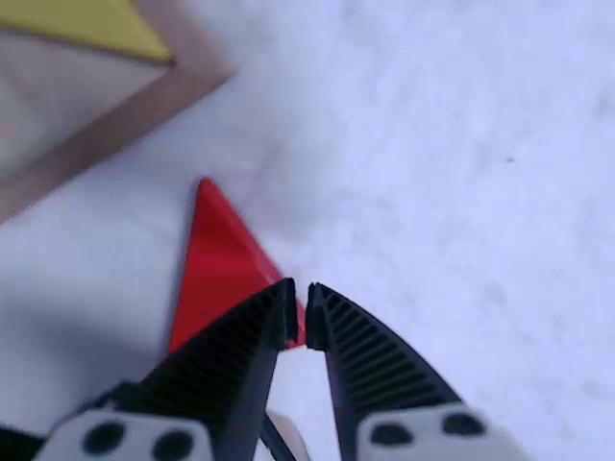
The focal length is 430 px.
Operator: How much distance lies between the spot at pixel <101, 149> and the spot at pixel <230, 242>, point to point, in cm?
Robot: ~4.4 cm
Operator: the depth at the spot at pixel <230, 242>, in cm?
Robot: ~13.6 cm
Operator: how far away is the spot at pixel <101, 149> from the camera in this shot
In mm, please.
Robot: ~118 mm
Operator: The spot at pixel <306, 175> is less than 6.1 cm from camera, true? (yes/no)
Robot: no
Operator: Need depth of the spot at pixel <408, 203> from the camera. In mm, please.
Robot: ~128 mm
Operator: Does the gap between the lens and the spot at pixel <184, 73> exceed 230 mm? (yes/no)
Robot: no
